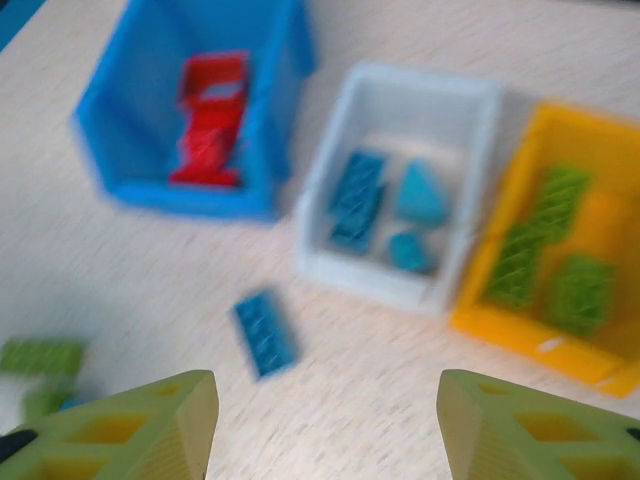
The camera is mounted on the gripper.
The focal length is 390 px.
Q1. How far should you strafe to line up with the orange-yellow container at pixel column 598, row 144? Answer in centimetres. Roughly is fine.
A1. Right 21 cm

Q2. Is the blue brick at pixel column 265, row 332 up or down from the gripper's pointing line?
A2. Down

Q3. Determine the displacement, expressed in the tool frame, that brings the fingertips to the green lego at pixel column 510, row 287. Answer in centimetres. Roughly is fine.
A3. Right 14 cm, down 9 cm, forward 18 cm

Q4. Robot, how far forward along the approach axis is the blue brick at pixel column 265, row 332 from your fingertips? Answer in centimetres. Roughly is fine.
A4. 18 cm

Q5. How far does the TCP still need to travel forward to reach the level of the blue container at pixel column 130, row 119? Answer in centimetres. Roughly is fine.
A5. 30 cm

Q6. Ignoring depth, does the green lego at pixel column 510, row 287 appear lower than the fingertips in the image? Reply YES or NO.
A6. NO

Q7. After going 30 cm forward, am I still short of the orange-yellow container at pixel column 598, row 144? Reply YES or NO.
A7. NO

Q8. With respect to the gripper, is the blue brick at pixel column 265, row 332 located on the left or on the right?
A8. Left

